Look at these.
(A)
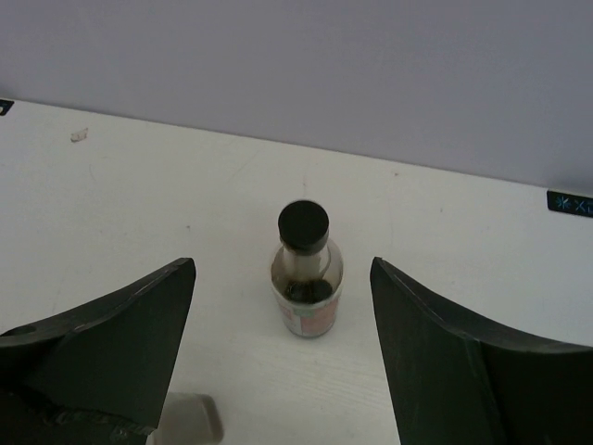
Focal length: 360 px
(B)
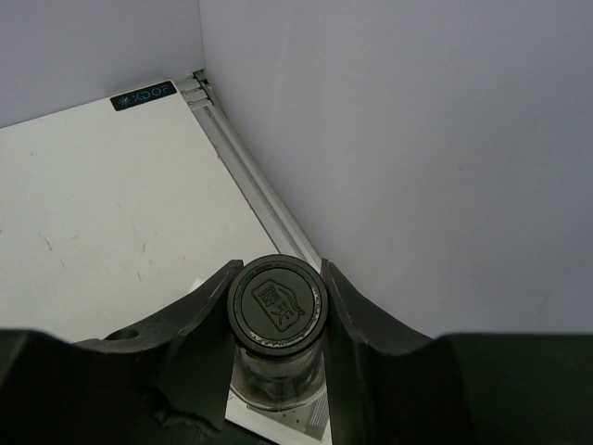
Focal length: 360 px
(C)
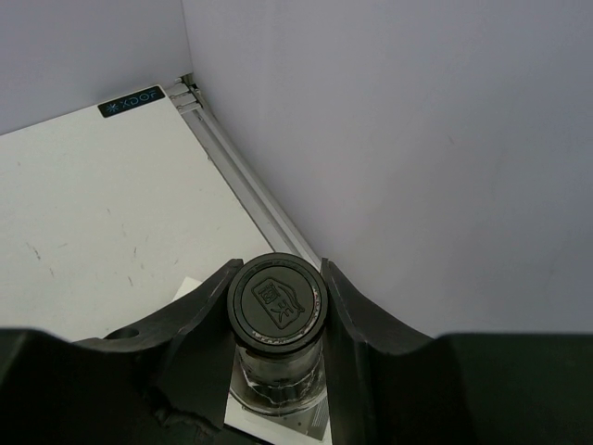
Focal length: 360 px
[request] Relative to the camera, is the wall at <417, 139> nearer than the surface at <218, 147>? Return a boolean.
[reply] True
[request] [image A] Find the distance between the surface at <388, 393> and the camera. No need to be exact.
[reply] Approximately 40 cm.
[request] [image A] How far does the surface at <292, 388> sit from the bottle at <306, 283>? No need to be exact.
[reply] Approximately 19 cm.
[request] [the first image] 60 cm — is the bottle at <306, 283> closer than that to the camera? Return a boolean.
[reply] True
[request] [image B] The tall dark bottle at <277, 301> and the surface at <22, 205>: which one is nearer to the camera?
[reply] The tall dark bottle at <277, 301>.
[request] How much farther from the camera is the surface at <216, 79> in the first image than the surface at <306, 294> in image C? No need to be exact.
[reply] 37 cm.
